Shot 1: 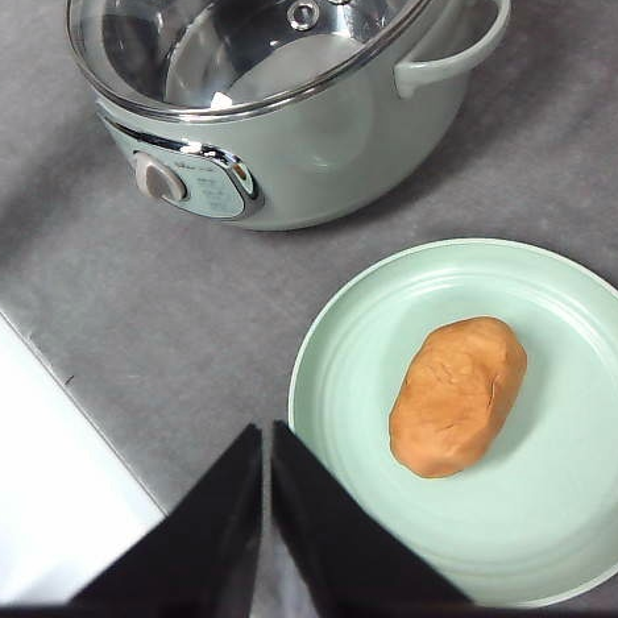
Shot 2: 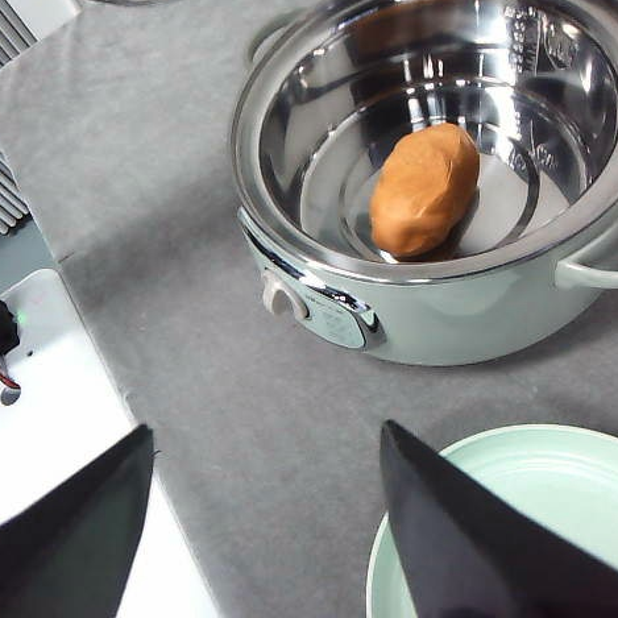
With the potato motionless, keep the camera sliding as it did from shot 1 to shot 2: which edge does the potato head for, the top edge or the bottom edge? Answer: The top edge.
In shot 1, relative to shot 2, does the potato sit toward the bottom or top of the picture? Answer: Bottom.
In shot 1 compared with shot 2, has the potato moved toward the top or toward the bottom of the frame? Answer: Toward the bottom.
